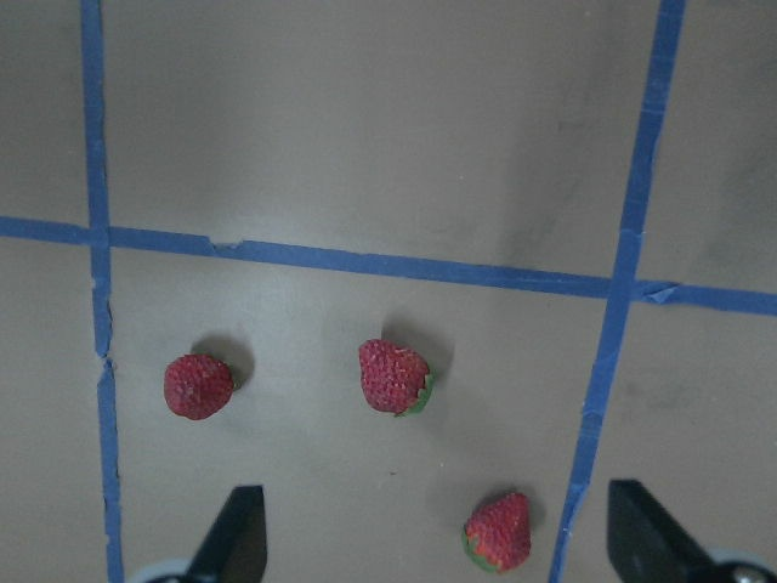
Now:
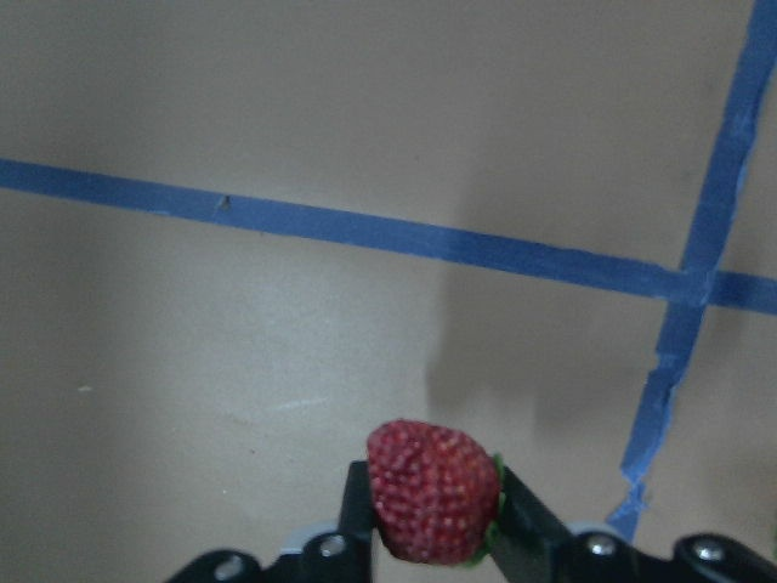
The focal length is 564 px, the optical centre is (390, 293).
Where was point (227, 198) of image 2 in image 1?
out of view
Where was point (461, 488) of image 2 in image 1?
moved
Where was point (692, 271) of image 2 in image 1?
[96, 227]
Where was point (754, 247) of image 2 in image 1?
[122, 211]
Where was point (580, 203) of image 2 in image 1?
[29, 192]
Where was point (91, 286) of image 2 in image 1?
out of view
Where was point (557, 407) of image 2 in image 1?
[51, 316]
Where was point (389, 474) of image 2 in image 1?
moved
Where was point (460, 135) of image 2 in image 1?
out of view
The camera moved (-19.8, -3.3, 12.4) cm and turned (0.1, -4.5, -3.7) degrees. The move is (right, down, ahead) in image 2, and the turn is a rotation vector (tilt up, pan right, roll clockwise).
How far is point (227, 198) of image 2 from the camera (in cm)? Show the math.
Match in image 1: out of view, so can't triangulate
Depth by eye ≈ 17.3 cm
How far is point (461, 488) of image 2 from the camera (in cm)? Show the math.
Match in image 1: it moved, so can't triangulate
Depth by eye ≈ 12.8 cm
